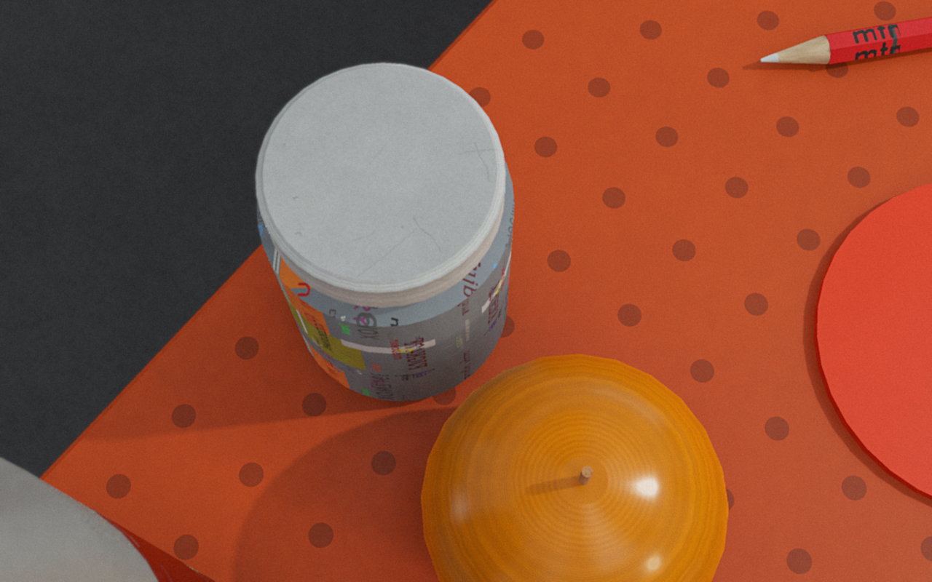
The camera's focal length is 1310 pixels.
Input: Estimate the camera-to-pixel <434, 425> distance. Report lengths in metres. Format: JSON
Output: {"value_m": 0.385}
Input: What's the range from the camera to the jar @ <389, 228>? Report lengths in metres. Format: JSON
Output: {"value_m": 0.299}
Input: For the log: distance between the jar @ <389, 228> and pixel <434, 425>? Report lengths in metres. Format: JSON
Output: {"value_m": 0.102}
